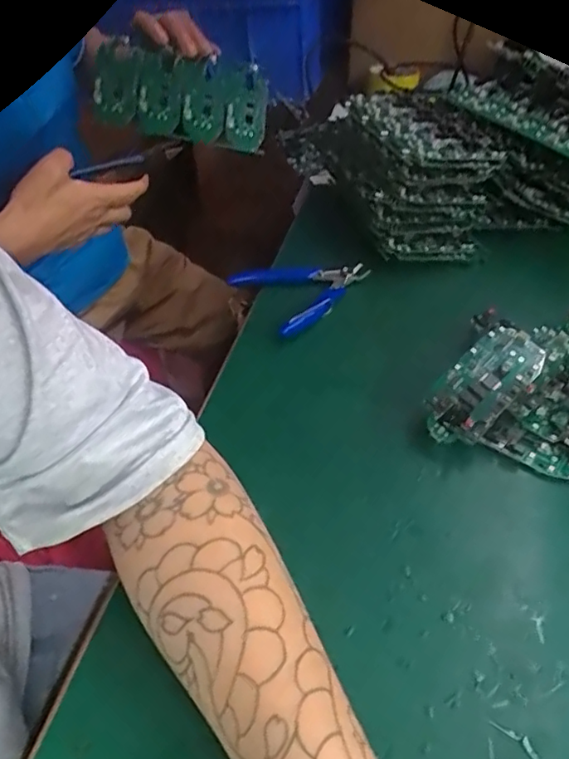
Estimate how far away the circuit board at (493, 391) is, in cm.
39.2
